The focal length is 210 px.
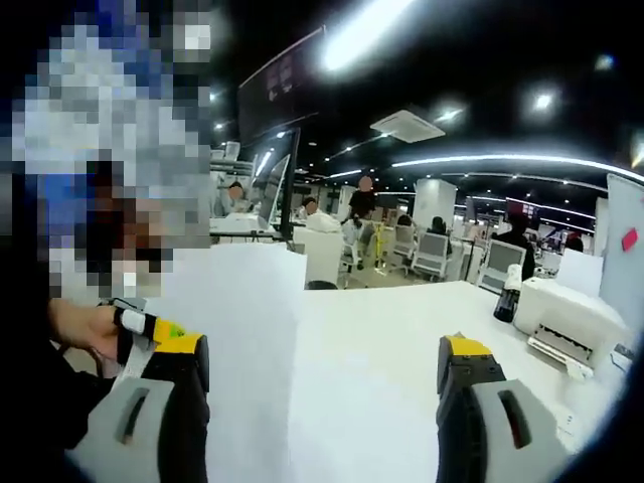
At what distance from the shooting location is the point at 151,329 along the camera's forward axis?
150 millimetres

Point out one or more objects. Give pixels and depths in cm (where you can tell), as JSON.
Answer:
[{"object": "paper", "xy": [231, 352]}, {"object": "white tabletop", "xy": [423, 322], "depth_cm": 45.8}, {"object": "printer", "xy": [564, 317]}]

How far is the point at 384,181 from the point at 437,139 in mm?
2066

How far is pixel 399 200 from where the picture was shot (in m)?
5.116

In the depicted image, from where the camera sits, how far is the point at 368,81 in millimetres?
2056

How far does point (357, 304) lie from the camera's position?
53.8cm

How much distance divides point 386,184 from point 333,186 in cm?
136.2

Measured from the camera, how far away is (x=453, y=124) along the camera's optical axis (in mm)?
2416

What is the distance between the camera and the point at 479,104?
1699mm

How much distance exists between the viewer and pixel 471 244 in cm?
276.5

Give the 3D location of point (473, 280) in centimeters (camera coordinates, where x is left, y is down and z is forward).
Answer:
(-276.4, 66.6, 315.0)

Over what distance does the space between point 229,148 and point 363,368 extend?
5.022 meters

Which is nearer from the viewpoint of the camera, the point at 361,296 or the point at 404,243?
the point at 361,296

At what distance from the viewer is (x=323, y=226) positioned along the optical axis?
2.054 m

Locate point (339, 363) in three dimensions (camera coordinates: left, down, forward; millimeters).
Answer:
(-26, 192, 301)

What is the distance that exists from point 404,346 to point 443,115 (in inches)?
127.38

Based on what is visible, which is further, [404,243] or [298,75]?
[404,243]

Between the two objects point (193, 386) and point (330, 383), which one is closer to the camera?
point (193, 386)
